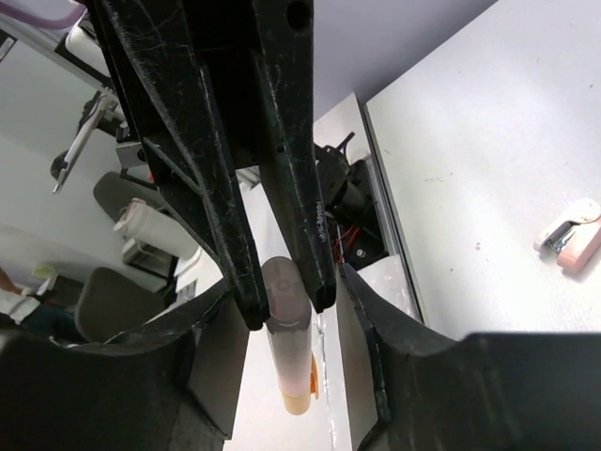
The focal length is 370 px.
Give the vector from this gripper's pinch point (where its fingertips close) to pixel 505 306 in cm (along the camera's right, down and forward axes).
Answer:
(20.6, 6.6, 22.3)

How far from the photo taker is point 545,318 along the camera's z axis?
343mm

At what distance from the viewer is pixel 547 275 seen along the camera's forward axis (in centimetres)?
35.9

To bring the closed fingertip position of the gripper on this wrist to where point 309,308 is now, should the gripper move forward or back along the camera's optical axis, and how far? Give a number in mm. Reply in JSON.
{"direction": "back", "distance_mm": 46}

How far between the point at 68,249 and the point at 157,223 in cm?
198.1

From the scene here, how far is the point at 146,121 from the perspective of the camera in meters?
0.13

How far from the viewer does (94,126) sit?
83.4 cm

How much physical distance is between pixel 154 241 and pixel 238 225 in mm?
855

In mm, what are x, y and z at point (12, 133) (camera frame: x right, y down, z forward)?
(-1773, -532, 2182)

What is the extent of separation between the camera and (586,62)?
0.43 meters

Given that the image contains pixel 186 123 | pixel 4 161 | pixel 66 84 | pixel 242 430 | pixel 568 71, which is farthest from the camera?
pixel 4 161

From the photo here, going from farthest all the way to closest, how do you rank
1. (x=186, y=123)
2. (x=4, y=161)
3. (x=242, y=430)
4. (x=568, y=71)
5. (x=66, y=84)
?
(x=4, y=161) → (x=66, y=84) → (x=242, y=430) → (x=568, y=71) → (x=186, y=123)

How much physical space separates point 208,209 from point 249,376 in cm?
56.4

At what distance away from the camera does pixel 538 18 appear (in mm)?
509

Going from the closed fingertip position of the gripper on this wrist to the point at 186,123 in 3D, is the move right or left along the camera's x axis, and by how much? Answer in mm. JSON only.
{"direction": "left", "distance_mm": 24}

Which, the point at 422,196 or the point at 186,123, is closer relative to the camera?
the point at 186,123

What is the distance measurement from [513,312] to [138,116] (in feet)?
1.23

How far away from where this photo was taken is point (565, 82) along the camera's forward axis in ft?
1.43

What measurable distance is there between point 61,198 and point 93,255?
1.391 ft

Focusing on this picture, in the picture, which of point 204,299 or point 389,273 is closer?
point 204,299

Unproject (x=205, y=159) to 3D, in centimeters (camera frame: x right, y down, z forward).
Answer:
(-2.6, -1.6, 9.2)

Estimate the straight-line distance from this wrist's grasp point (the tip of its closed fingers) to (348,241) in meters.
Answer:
0.41

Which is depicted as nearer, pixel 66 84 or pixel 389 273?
pixel 389 273

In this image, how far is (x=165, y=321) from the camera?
0.08 meters

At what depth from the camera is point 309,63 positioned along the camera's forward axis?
104 mm

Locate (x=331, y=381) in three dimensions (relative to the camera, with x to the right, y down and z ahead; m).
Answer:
(0.029, 0.205, 0.476)

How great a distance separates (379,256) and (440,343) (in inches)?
17.65
